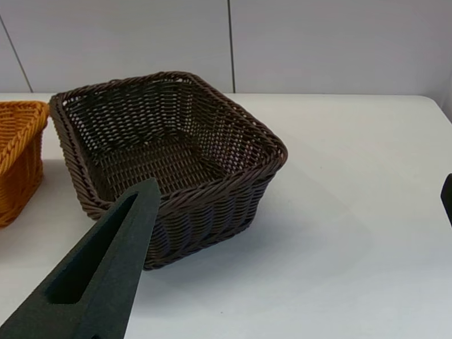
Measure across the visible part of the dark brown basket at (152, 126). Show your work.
Actual size: about 20.0 cm
Edges: (76, 191), (264, 125)
Size in the image = sqrt((264 - 76)^2 + (191 - 125)^2) = 199 px
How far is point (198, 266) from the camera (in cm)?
38.5
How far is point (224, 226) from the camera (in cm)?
38.2
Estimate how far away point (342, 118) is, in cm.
63.9
